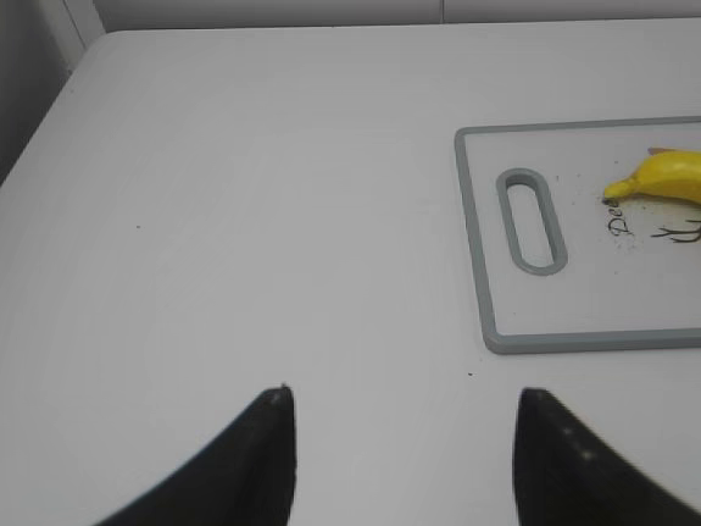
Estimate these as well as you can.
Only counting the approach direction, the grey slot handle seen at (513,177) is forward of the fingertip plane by 38.4 cm.
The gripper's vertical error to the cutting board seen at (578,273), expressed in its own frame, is 7.4 cm down.
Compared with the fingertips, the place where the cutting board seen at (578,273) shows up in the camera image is higher.
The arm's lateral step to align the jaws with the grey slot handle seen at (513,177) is 9.4 cm to the right.
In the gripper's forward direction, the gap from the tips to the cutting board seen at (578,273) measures 29.5 cm.
